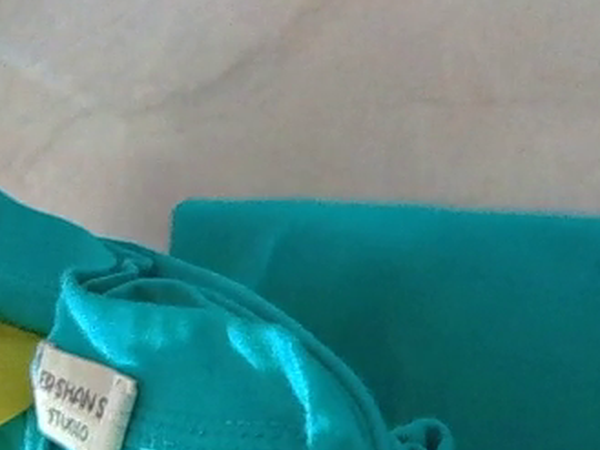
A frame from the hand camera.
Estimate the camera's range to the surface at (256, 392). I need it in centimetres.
10.4 cm
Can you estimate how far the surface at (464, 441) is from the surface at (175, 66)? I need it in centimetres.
22.6 cm
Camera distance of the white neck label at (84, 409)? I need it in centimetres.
12.3 cm
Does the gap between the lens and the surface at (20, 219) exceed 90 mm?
yes
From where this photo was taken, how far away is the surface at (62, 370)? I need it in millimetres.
129 mm
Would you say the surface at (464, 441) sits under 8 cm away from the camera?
no
